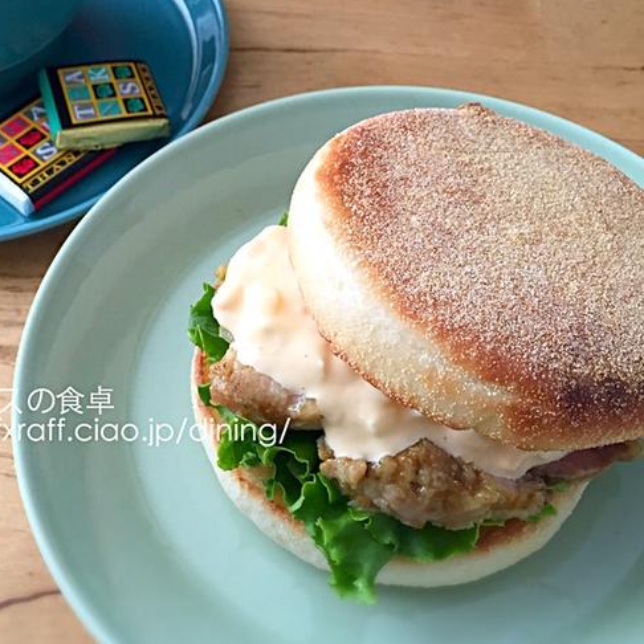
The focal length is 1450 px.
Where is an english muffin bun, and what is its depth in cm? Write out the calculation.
Position in the image: (395, 570)
Endpoints: (215, 475), (536, 551)
Size in pixels = √((536 - 215)² + (551 - 475)²) = 330 px
Real size ≈ 8.0 cm
Depth = focal length × real size / size in pixels = 1450 × 8.0 / 330 = 35.2 cm
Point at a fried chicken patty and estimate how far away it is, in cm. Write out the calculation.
Position in the image: (411, 467)
Endpoints: (212, 399), (630, 459)
Size in pixels = √((630 - 212)² + (459 - 399)²) = 422 px
Real size ≈ 9.8 cm
Depth = focal length × real size / size in pixels = 1450 × 9.8 / 422 = 33.7 cm
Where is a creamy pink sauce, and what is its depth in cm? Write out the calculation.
Position in the image: (329, 376)
Endpoints: (223, 284), (517, 477)
Size in pixels = √((517 - 223)² + (477 - 284)²) = 352 px
Real size ≈ 8.3 cm
Depth = focal length × real size / size in pixels = 1450 × 8.3 / 352 = 34.2 cm
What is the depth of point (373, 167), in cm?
34.2
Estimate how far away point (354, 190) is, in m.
0.336
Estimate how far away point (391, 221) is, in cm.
33.1
